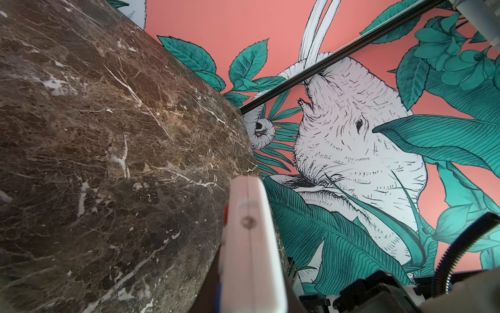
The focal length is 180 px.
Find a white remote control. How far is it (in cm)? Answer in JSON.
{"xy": [250, 271], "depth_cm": 4.8}
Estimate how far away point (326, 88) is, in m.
0.839
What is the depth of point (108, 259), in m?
0.211
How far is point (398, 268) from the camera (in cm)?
64.4
